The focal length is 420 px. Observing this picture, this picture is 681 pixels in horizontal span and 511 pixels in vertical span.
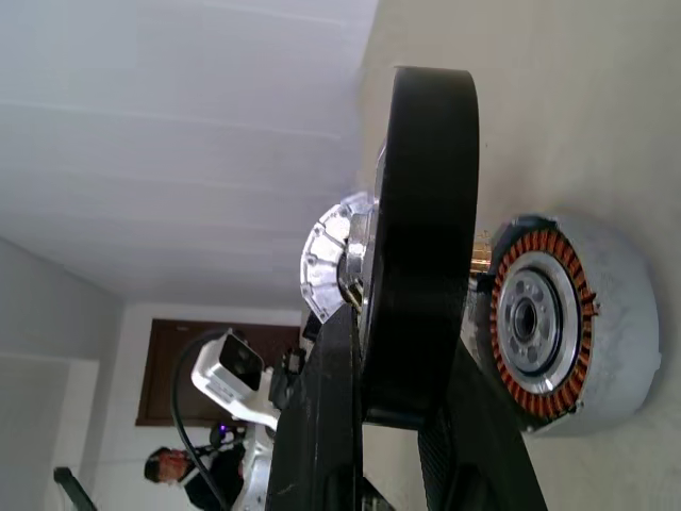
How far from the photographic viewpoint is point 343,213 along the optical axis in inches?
8.47

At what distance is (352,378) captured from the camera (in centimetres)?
7.1

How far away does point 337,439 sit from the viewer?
6.0cm

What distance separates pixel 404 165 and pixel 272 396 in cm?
28.4

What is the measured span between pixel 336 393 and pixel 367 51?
0.738 metres

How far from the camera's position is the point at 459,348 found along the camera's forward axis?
3.18 inches

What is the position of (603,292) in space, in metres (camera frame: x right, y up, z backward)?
(0.094, -0.014, -0.147)

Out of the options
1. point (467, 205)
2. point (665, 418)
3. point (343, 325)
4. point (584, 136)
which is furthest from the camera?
point (584, 136)

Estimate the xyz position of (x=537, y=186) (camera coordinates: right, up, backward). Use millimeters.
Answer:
(105, 35, -218)

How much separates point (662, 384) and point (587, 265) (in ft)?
0.157

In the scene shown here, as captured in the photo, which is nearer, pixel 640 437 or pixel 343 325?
pixel 343 325

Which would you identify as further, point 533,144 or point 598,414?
point 533,144

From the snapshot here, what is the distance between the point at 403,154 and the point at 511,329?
0.521 ft

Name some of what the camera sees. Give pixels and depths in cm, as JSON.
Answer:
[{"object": "copper-coiled housing", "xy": [553, 330], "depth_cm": 16.3}, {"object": "rotor", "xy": [420, 244], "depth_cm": 6.0}]

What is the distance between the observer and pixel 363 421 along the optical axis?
0.068 m

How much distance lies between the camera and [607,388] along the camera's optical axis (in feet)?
0.474

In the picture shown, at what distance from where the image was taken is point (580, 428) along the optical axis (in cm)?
16.0

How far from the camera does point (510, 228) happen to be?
7.72 inches
